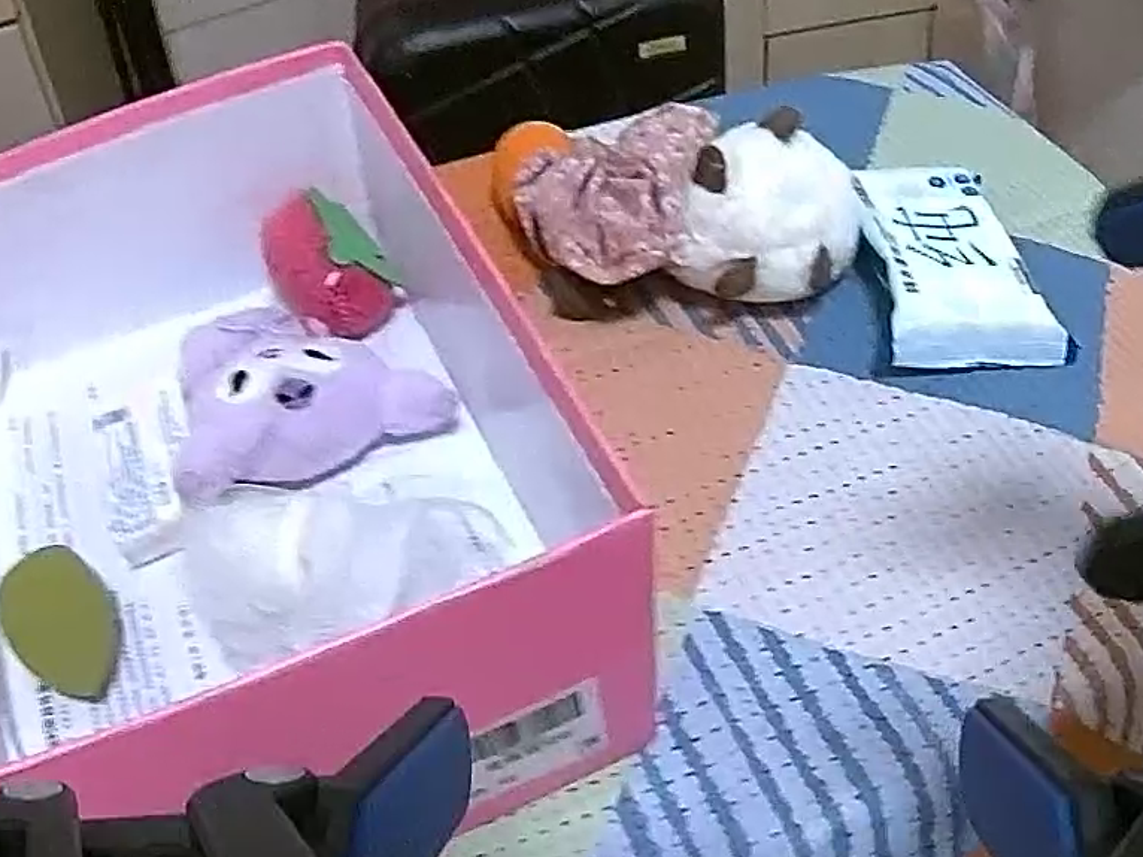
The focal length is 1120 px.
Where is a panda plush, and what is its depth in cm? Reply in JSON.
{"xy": [767, 226], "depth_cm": 41.5}
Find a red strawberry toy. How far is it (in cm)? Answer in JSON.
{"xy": [327, 263], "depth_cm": 41.3}
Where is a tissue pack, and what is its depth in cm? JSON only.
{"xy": [969, 270], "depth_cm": 43.8}
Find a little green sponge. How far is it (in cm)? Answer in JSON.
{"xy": [55, 614], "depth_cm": 31.1}
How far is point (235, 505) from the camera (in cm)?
31.4
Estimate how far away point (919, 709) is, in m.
0.33
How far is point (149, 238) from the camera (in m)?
0.41
